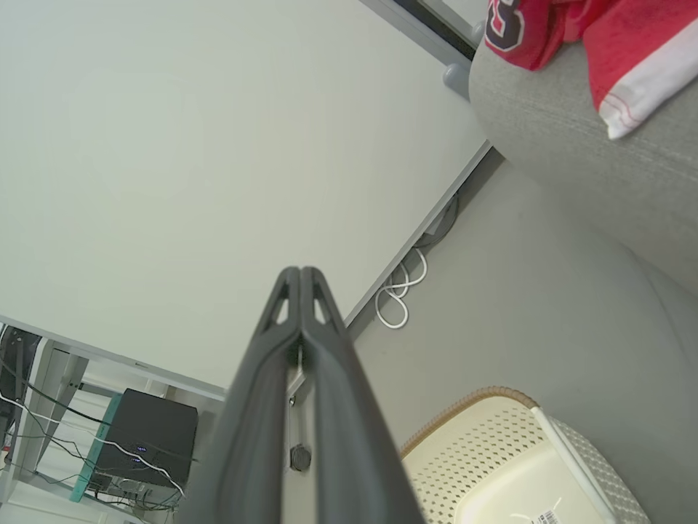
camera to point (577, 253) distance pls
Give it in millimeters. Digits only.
587
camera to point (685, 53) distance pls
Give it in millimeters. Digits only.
183
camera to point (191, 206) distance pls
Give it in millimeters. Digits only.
696
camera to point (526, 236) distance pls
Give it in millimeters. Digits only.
678
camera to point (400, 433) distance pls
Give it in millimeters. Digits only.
724
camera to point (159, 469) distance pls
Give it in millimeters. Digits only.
1726
